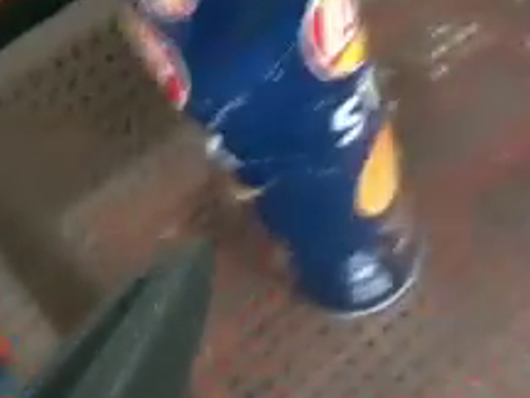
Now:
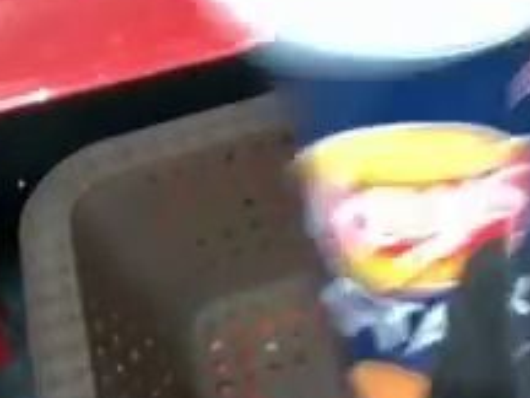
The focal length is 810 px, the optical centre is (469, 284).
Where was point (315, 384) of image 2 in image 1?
[182, 236]
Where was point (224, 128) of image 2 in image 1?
[25, 52]
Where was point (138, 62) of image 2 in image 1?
out of view
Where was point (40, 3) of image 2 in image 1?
out of view
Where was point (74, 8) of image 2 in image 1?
out of view
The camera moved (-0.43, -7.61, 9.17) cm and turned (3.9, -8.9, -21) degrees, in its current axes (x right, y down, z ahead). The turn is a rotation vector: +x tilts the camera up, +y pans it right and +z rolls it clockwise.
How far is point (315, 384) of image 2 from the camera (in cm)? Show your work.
Match in image 1: (182, 236)
Lens distortion: small
Corrected for the turn = (182, 236) rotated by (-3.9, 8.9, 21) degrees = (340, 218)
Parallax in y = 218 − 384 = -166 px
Pixels from centre = 218 − 284 = -66 px
Depth = (focal length × move down − pixels from centre × move ahead) / parallax = (810 × (-7.61) − (-66) × 9.17) / (-166) = (-6164.1 − (-605.22)) / (-166) = -5558.88 / (-166) = 33.5 cm
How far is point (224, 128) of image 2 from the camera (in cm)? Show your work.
Match in image 1: (25, 52)
Lens distortion: small
Corrected for the turn = (25, 52) rotated by (-3.9, 8.9, 21) degrees = (273, 12)
Parallax in y = 12 − 128 = -116 px
Pixels from centre = 12 − 284 = -272 px
Depth = (focal length × move down − pixels from centre × move ahead) / parallax = (810 × (-7.61) − (-272) × 9.17) / (-116) = (-6164.1 − (-2494.24)) / (-116) = -3669.86 / (-116) = 31.6 cm
